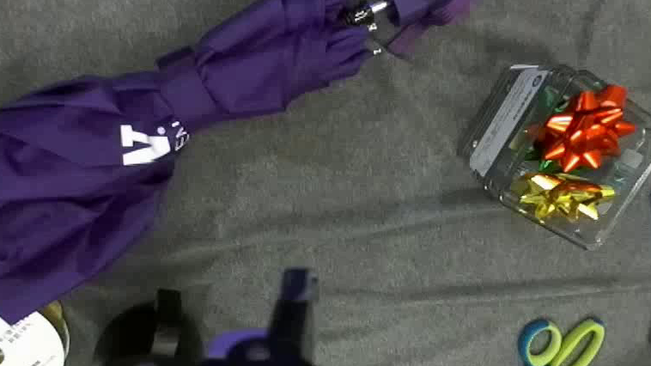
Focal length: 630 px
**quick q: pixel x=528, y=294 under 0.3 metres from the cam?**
No.

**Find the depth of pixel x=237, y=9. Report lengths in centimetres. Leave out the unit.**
44.7

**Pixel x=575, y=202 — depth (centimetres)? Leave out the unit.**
42.2

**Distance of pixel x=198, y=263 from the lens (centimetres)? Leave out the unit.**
50.2

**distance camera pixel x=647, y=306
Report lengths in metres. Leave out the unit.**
0.608

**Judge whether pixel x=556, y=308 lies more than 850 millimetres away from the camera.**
No.

